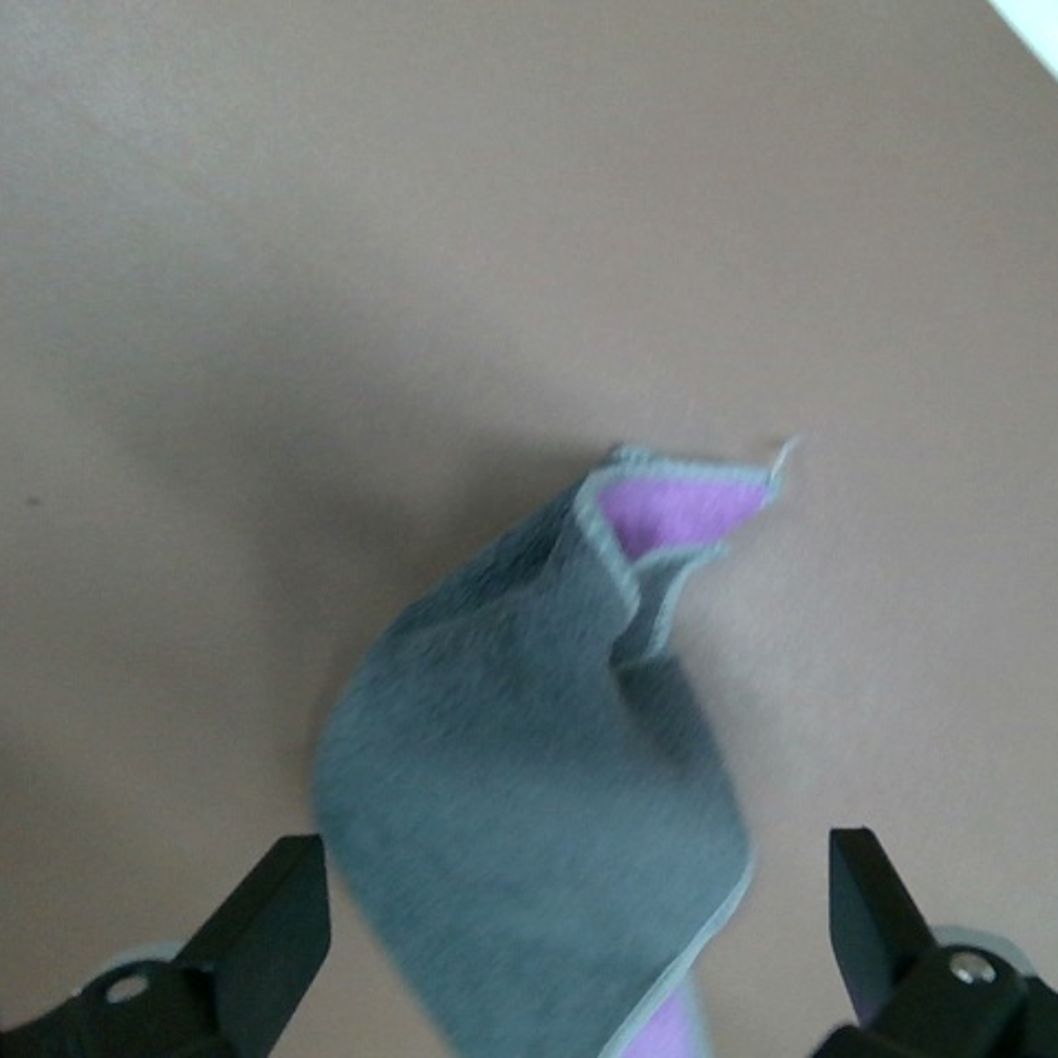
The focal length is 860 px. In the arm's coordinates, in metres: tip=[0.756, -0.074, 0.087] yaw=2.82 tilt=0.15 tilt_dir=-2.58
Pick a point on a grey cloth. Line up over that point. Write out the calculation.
Grey cloth: at (532, 825)
Spot straight below the gripper: (571, 744)
Offset right in the picture ≈ -0.011 m
Offset up in the picture ≈ -0.024 m
Picture right, in the arm's axes = (cos(yaw), sin(yaw)) = (cos(2.82), sin(2.82)) = (-0.949, 0.316)
Picture up, in the arm's axes = (-sin(yaw), cos(yaw)) = (-0.316, -0.949)
Move = offset right × picture right + offset up × picture up = -0.011 × (-0.949, 0.316) + (-0.024) × (-0.316, -0.949) = (0.018, 0.019) m
New position = tip + move = (0.756, -0.074) + (0.018, 0.019) = (0.774, -0.055) m
Distance to move = √(0.018² + 0.019²) = 0.026 m
Lined up to begin with (within 0.02 m)? 0.026 ≥ 0.02, so no
